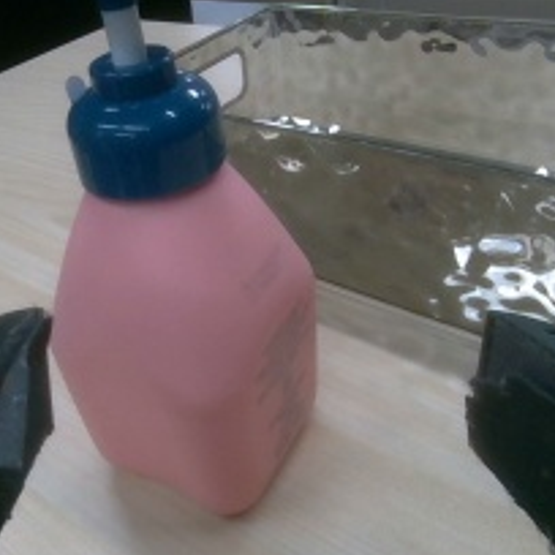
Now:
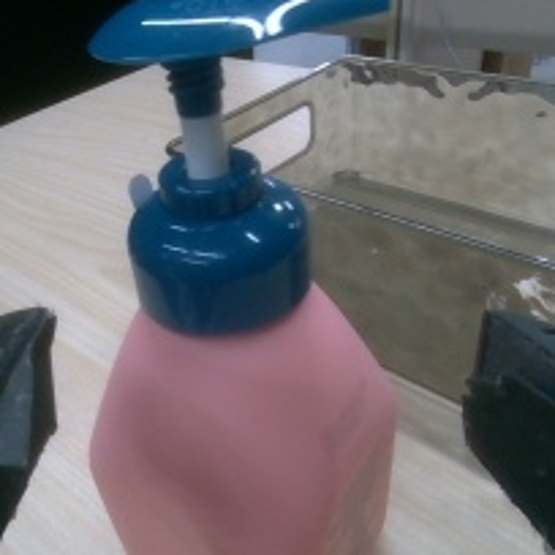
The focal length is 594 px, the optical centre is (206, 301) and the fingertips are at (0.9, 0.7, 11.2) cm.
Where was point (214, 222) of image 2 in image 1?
[137, 101]
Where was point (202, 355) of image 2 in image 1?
[135, 218]
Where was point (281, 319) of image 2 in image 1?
[200, 187]
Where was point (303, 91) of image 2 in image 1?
[233, 38]
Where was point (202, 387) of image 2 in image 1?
[138, 248]
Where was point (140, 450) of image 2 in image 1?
[92, 316]
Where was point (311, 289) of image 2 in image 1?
[224, 164]
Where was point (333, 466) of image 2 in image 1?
[255, 313]
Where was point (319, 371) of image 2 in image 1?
[236, 230]
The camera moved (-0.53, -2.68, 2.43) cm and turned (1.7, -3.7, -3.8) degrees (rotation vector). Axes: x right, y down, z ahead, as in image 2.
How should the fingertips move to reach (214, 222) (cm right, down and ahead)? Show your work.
In image 1: (137, 101)
Lens distortion: small
With the camera's turn undone = (137, 101) rotated by (-1.7, 3.7, 3.8) degrees = (189, 119)
Parallax in y = 119 - 222 = -103 px
Pixels from centre = 119 - 301 = -182 px
Depth = (focal length * move down - pixels from centre * move ahead) / parallax = (594 * (-2.68) - (-182) * 2.43) / (-103) = (-1591.92 - (-442.26)) / (-103) = -1149.66 / (-103) = 11.2 cm
Right of the camera = (x - centre x) * depth / focal length = (214 - 206) * 11.2 / 594 = 0.2 cm
Down from the camera = (y - centre y) * depth / focal length = (222 - 301) * 11.2 / 594 = -1.5 cm
Offset = (right, down, depth) - fingertips = (0.2, -1.5, 11.2) - (0.9, 0.7, 11.2) = (-0.7, -2.2, 0.0) cm
Would closing now pinch that exact spot? no
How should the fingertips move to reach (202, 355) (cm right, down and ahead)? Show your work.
In image 1: (135, 218)
Lens distortion: small
With the camera's turn undone = (135, 218) rotated by (-1.7, 3.7, 3.8) degrees = (179, 233)
Parallax in y = 233 - 355 = -122 px
Pixels from centre = 233 - 301 = -68 px
Depth = (focal length * move down - pixels from centre * move ahead) / parallax = (594 * (-2.68) - (-68) * 2.43) / (-122) = (-1591.92 - (-165.24)) / (-122) = -1426.68 / (-122) = 11.7 cm
Right of the camera = (x - centre x) * depth / focal length = (202 - 206) * 11.7 / 594 = -0.1 cm
Down from the camera = (y - centre y) * depth / focal length = (355 - 301) * 11.7 / 594 = 1.1 cm
Offset = (right, down, depth) - fingertips = (-0.1, 1.1, 11.7) - (0.9, 0.7, 11.2) = (-1.0, 0.4, 0.5) cm
Would closing now pinch that exact spot? yes
